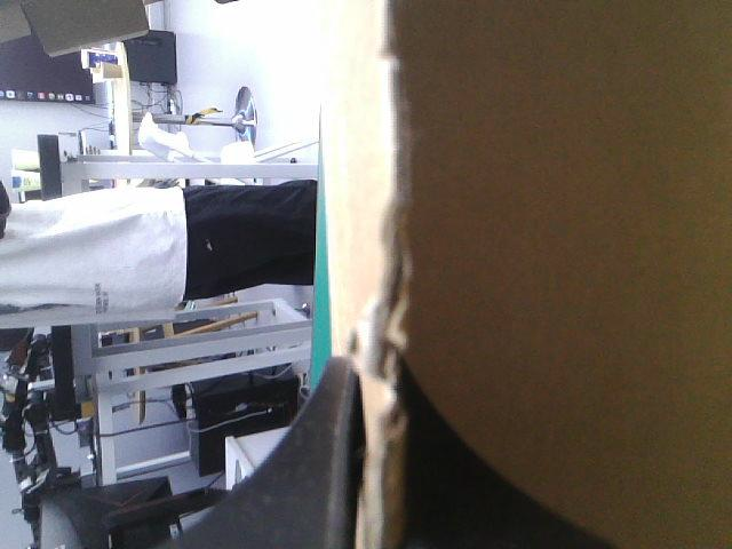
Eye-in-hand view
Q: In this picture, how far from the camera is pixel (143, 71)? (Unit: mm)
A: Roughly 4447 mm from the viewpoint.
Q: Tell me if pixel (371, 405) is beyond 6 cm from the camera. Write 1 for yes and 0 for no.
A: 1
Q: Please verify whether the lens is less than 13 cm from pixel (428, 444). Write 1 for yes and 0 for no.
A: 1
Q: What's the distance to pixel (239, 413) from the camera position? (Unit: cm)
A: It's 369.1 cm away.
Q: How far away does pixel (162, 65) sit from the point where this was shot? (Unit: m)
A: About 4.525 m.
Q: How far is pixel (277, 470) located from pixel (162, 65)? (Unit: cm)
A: Looks like 493.9 cm.
